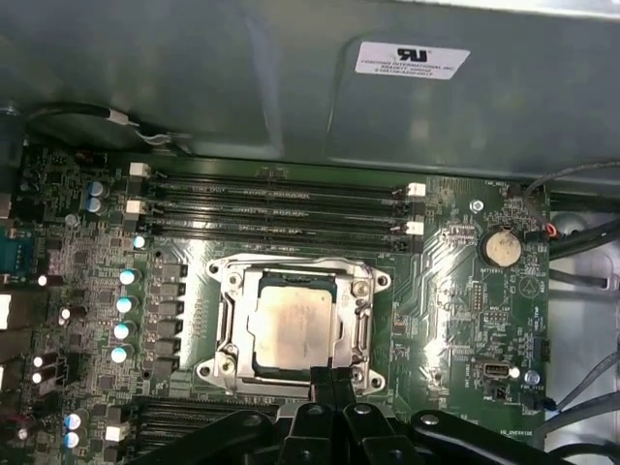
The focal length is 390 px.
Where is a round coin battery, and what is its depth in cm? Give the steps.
Position in the image: (501, 248)
Endpoints: (487, 233), (516, 262)
Apparent size = sqrt((516 - 487)^2 + (262 - 233)^2) = 41 px
True size ≈ 2.2 cm
Distance from the camera = focal length * true size / apparent size = 390 * 2.2 / 41 = 20.9 cm
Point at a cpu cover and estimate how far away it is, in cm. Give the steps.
Position in the image: (360, 330)
Endpoints: (217, 322), (371, 330)
Apparent size = sqrt((371 - 217)^2 + (330 - 322)^2) = 154 px
True size ≈ 8.3 cm
Distance from the camera = focal length * true size / apparent size = 390 * 8.3 / 154 = 21.0 cm
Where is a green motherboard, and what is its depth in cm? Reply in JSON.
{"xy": [455, 321], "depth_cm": 21.4}
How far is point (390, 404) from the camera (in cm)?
21.0
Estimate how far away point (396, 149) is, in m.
0.191
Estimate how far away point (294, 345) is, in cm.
20.3
